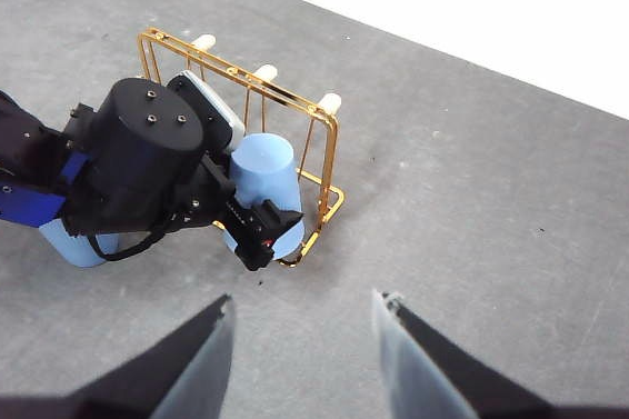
quick one: does the standing cup at (78, 246) move right or left to get to the held cup at (267, 172)?
right
To land on the rack at (328, 157), should the standing cup at (78, 246) move up or down on screen?
up
Taking the standing cup at (78, 246) as reference, does the rack at (328, 157) lie to the right or left of it in the picture?
right
